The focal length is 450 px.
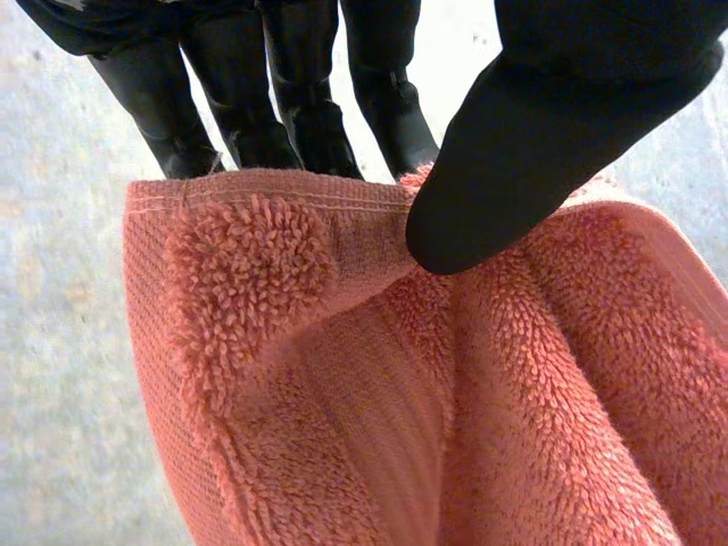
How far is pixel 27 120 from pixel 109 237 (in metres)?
0.186

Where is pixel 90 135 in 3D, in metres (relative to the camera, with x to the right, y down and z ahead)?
(-0.384, -0.197, 0.619)

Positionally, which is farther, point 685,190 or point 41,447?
point 685,190

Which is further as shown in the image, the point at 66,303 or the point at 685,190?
the point at 685,190

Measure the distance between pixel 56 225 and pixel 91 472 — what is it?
32.7cm

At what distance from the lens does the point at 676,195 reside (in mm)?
1043

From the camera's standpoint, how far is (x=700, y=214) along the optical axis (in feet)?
3.501

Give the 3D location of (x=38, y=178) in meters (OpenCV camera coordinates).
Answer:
(-0.436, -0.132, 0.590)

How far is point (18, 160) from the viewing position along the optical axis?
58.5 cm

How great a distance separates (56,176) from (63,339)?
0.719ft

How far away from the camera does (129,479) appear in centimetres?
58.6

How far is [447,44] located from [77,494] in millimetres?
958

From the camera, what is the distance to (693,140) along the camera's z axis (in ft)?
3.581

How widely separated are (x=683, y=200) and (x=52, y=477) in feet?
4.340

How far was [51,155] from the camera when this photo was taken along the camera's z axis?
599 mm

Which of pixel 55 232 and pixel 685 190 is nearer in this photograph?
pixel 55 232

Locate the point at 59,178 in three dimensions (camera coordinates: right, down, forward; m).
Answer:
(-0.413, -0.134, 0.599)

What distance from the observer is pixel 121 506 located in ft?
1.899

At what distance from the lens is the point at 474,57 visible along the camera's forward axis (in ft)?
2.921

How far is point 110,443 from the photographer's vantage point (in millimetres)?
583

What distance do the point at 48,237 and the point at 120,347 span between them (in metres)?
0.173
